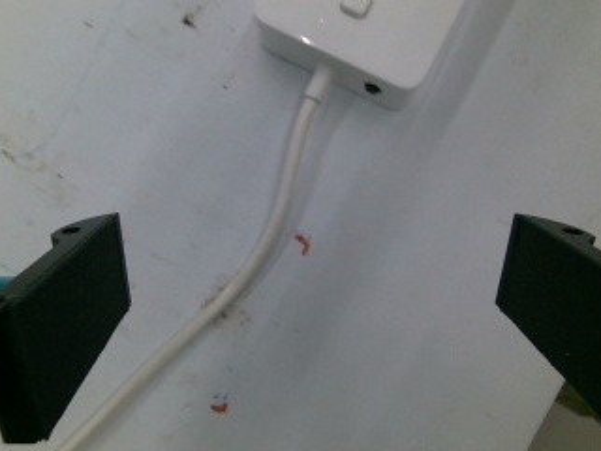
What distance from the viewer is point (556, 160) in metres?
0.211

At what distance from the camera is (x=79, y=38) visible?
0.222m

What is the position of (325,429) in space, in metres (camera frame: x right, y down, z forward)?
(0.013, 0.106, 0.211)

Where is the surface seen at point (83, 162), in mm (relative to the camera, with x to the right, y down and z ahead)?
(-121, -35, 220)

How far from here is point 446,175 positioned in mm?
213

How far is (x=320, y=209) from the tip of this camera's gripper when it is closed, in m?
0.102

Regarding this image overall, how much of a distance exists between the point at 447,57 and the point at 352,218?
9.7 cm

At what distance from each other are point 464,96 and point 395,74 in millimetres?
50

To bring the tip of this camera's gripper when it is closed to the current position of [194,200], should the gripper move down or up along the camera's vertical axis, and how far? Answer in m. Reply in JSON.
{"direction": "up", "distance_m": 0.021}

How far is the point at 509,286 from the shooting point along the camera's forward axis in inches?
4.13

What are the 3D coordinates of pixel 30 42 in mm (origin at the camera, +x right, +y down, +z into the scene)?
(-154, -105, 223)

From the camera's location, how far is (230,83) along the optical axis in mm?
218

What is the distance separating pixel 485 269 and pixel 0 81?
11.24 inches

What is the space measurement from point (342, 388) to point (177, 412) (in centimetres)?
8.9

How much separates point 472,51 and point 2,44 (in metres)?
0.260

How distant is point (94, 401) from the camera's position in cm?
21.6

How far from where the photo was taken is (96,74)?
0.221m

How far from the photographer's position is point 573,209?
21.0 cm

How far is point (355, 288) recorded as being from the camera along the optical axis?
0.698ft

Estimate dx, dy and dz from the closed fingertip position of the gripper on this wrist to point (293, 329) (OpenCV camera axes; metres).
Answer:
(-0.006, 0.047, 0.099)

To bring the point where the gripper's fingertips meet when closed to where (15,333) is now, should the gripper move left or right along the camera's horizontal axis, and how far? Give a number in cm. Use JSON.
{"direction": "left", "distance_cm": 4.6}

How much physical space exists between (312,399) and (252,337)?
0.146ft
